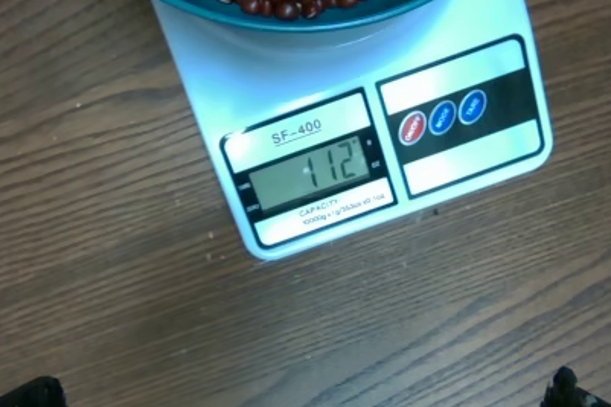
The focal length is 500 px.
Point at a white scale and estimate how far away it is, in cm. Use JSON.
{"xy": [369, 121], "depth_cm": 22.2}
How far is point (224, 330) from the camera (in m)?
0.26
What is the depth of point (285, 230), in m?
0.23
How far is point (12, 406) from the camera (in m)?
0.08
